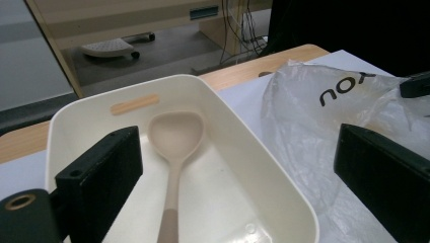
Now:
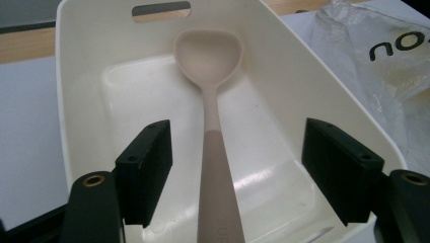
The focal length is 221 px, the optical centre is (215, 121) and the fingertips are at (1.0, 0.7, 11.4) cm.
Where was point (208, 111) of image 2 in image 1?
[170, 187]
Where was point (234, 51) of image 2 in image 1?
[198, 126]
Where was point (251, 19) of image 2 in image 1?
[206, 101]
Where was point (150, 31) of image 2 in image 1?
[127, 120]
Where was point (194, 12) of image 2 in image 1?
[162, 100]
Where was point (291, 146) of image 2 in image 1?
[252, 205]
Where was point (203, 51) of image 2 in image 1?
[172, 129]
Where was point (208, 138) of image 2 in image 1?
[165, 217]
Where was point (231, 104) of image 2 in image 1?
[199, 172]
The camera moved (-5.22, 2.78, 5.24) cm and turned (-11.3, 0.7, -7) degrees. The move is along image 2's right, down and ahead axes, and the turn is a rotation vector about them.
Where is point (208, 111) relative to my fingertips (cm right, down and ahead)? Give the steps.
Match in image 1: (170, 187)
Lens distortion: small
With the camera's turn undone = (170, 187) rotated by (11.3, -0.7, 7) degrees = (164, 136)
Shift in x = 164 - 208 = -44 px
Pixels from centre = 164 - 215 = -51 px
Depth = (focal length * move right - pixels from centre * move ahead) / shift = (221 * (-5.22) - (-51) * 5.24) / (-44) = (-1153.62 - (-267.24)) / (-44) = -886.38 / (-44) = 20.1 cm
Right of the camera = (x - centre x) * depth / focal length = (208 - 215) * 20.1 / 221 = -0.6 cm
Down from the camera = (y - centre y) * depth / focal length = (111 - 121) * 20.1 / 221 = -0.9 cm
From the fingertips = (right, down, depth) - fingertips = (-0.6, -0.9, 20.1) - (1.0, 0.7, 11.4) = (-1.6, -1.6, 8.7) cm
Between the fingers? no
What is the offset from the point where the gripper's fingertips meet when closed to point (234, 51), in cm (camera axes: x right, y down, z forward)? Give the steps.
Match in image 1: (198, 126)
Lens distortion: small
With the camera's turn undone = (198, 126) rotated by (11.3, -0.7, 7) degrees = (197, 80)
Shift in x = 197 - 234 = -37 px
Pixels from centre = 197 - 215 = -18 px
Depth = (focal length * move right - pixels from centre * move ahead) / shift = (221 * (-5.22) - (-18) * 5.24) / (-37) = (-1153.62 - (-94.32)) / (-37) = -1059.3 / (-37) = 28.6 cm
Right of the camera = (x - centre x) * depth / focal length = (234 - 215) * 28.6 / 221 = 2.5 cm
Down from the camera = (y - centre y) * depth / focal length = (51 - 121) * 28.6 / 221 = -9.1 cm
From the fingertips = (right, down, depth) - fingertips = (2.5, -9.1, 28.6) - (1.0, 0.7, 11.4) = (1.5, -9.8, 17.2) cm
Between the fingers? no
